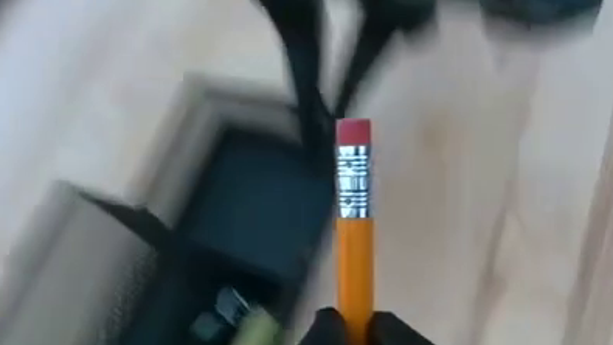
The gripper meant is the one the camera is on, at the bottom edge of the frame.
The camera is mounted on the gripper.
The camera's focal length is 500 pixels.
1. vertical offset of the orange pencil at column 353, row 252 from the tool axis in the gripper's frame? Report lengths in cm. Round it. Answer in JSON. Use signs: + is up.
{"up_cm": 2}
